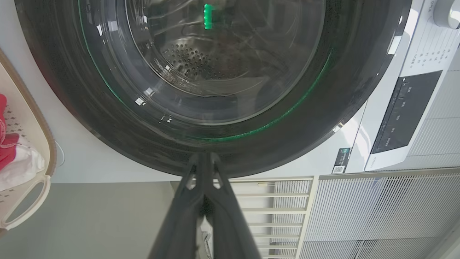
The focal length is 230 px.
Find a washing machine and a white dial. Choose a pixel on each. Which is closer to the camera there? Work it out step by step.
Washing machine: at (266, 63), depth ~ 35.4 cm
White dial: at (450, 7), depth ~ 27.7 cm
Comparison: 27.7 < 35.4
Closer: white dial
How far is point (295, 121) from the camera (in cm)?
34.7
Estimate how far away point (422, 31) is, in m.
0.30
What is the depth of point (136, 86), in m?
0.38
